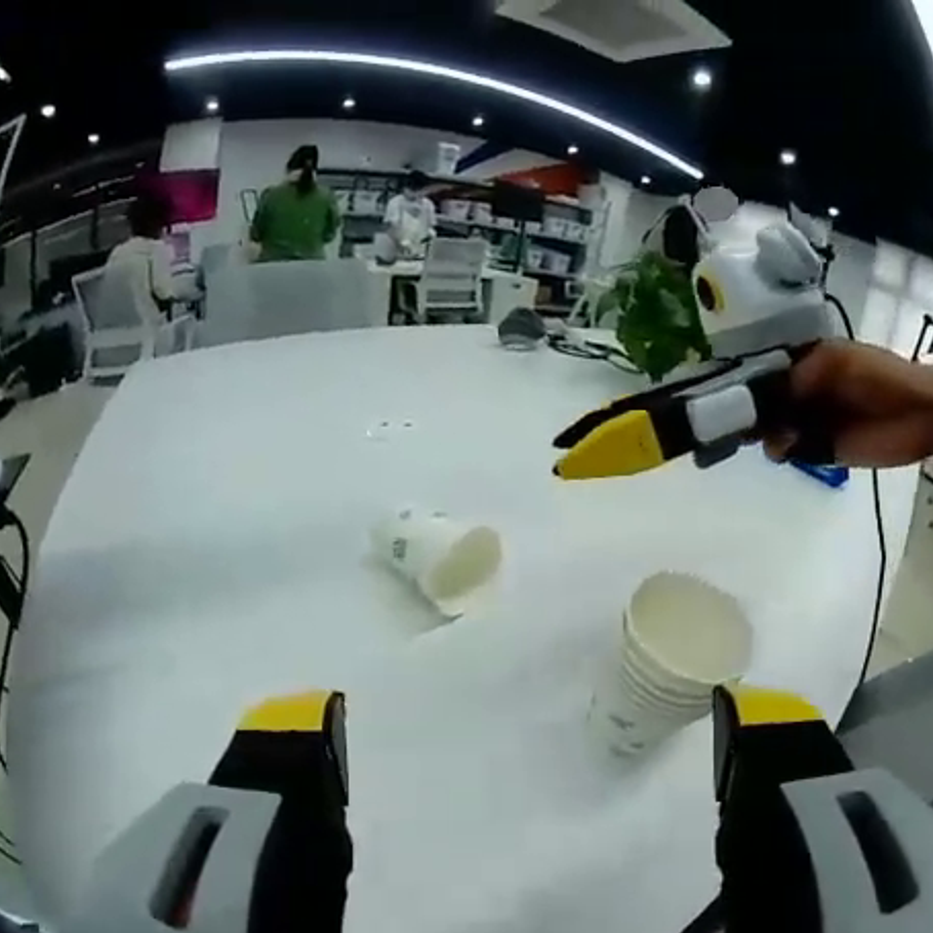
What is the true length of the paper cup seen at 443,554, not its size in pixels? around 9.1 centimeters
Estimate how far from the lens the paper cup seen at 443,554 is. around 29.5 centimeters
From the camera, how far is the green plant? around 76.4 centimeters
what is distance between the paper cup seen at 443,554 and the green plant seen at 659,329 around 66.7 centimeters
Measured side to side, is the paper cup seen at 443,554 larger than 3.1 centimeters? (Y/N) Y
